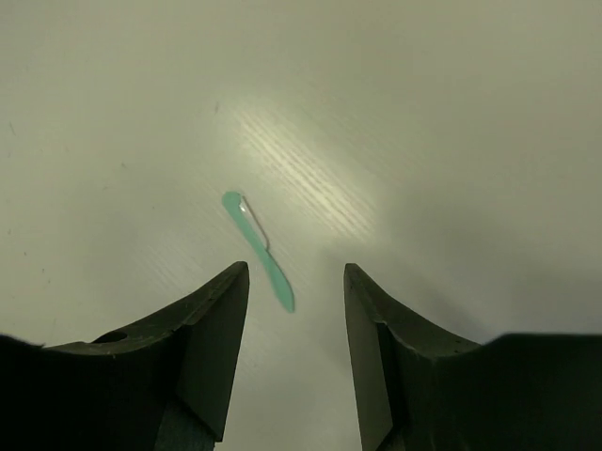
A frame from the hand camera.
(1) How much distance separates the camera from the spot at [6, 225] (centimeters)? Format: JSON
Solution: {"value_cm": 34.4}
(2) How far back from the lens is the spot at [322, 365] (centimeters)? Format: JSON
Solution: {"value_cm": 28.3}
(3) Has the spot at [77, 164] got more than 80 cm of space between it and the camera? Format: JSON
Solution: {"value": false}
(4) Where along the depth axis is the spot at [83, 63], counting from the camera (centimeters)? Format: JSON
Solution: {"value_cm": 32.8}
(5) what is distance of the spot at [51, 108] to the camera
Measure in centimeters. Format: JSON
Solution: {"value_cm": 33.5}
(6) Quick one: depth of the spot at [145, 334] (centimeters)? Format: JSON
Solution: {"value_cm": 7.6}
(7) Tell me if the spot at [56, 288] is beyond 16 cm from the camera. Format: JSON
Solution: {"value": true}
(8) The spot at [322, 365] and the spot at [83, 63]: distance (centimeters)? Format: JSON
Solution: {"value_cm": 33.4}
